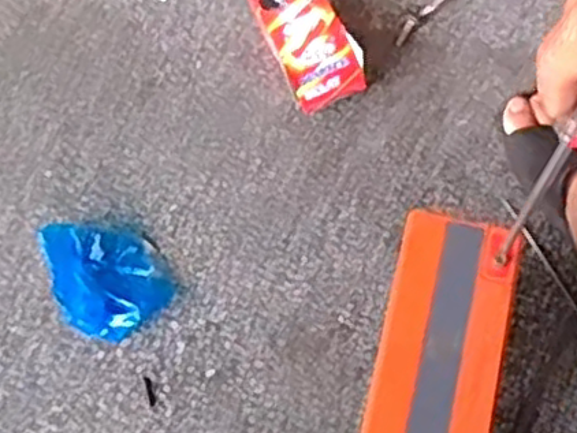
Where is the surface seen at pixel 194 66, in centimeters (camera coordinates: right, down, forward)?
(-8.6, -14.2, 80.1)

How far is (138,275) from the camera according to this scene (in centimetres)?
72.4

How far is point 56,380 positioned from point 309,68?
1.079ft

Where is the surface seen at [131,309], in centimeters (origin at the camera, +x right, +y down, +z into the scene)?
(-12.6, 7.5, 71.6)

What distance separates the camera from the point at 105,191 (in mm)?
766

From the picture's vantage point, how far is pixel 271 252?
728mm

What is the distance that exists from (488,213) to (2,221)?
42.1 centimetres

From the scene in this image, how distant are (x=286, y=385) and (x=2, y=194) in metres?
0.306

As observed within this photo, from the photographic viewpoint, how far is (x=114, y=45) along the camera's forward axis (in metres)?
0.820

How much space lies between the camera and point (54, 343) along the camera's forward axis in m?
0.720

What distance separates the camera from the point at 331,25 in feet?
2.406

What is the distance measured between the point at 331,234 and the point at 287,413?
15.2 cm

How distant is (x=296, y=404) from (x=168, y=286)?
0.481ft

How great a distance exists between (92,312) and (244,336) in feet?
0.406

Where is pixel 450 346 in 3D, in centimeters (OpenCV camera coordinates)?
(10.0, 7.9, 51.6)

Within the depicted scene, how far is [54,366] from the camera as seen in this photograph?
71.3 centimetres

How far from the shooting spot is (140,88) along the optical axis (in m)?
0.800

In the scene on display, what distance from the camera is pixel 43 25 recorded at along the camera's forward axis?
83.7 centimetres
